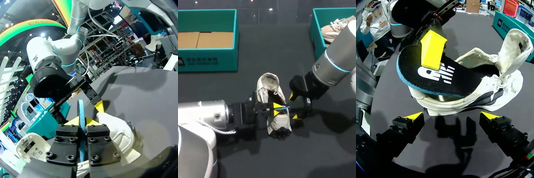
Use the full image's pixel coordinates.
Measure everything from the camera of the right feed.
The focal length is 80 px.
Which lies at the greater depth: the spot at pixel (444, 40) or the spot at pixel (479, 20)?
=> The spot at pixel (479, 20).
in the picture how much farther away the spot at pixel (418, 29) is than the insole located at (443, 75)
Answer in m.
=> Something like 0.023 meters.
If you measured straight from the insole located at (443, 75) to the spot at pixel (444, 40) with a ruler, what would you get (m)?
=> My estimate is 0.041 meters.
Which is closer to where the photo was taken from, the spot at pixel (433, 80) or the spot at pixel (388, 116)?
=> It looks like the spot at pixel (433, 80) is nearer.
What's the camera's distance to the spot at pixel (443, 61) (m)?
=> Approximately 0.097 meters.
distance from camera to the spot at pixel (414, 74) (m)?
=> 0.067 meters or so.
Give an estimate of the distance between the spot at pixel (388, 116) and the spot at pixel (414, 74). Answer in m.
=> Close to 0.237 meters.
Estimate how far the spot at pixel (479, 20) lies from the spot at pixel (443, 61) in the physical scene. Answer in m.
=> Looks like 0.667 meters.
